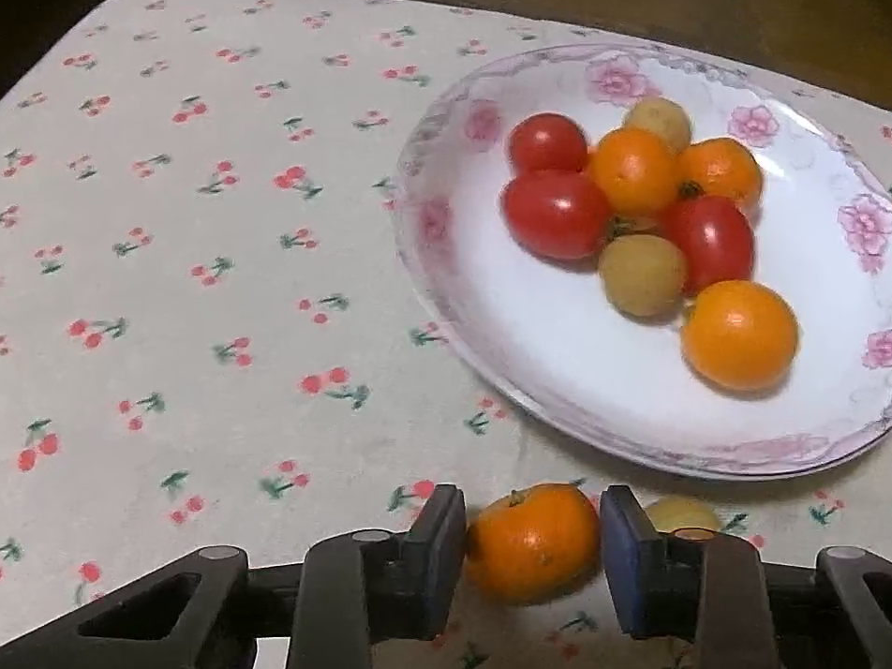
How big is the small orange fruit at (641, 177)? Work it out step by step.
Real size ≈ 3.3 cm
Opposite edges: (609, 132), (663, 209)
Apparent size = √((663 - 609)² + (209 - 132)²) = 94 px
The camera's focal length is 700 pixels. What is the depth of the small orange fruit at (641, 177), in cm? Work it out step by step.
Distance = focal length × real size / apparent size = 700 × 3.3 / 94 = 24.6 cm
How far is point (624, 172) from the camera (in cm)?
22.9
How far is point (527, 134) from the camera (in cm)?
23.3
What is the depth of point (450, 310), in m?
0.187
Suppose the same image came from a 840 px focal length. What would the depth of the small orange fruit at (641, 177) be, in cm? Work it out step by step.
Distance = focal length × real size / apparent size = 840 × 3.3 / 94 = 29.5 cm
